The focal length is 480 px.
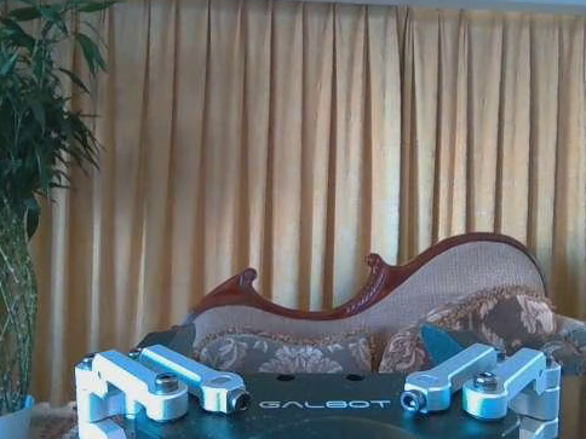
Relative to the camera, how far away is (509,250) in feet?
7.126

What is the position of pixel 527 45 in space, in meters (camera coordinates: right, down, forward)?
(1.372, -1.022, 2.805)

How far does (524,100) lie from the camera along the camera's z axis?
2.800m

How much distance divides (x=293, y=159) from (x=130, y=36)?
3.687 ft

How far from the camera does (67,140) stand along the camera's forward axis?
216.4cm

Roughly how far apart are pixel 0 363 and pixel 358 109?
213.0cm

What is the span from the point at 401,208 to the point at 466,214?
1.339ft

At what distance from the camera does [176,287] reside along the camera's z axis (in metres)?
2.642

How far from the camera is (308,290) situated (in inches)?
105.45

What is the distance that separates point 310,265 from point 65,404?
153.5cm

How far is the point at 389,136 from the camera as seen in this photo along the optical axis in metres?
2.681

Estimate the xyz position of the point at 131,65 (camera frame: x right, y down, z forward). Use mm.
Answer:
(-890, -848, 2612)

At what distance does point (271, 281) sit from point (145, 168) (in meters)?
0.936

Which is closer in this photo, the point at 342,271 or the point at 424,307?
the point at 424,307

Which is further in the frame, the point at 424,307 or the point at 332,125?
the point at 332,125

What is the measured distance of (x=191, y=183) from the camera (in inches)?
103.97

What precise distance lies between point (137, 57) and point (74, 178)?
75.0cm

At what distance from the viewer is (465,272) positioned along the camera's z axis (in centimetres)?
211.9

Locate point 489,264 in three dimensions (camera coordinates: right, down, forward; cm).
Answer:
(87.6, 20.0, 213.4)

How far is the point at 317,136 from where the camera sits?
2682 mm

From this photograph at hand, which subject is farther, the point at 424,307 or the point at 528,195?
the point at 528,195
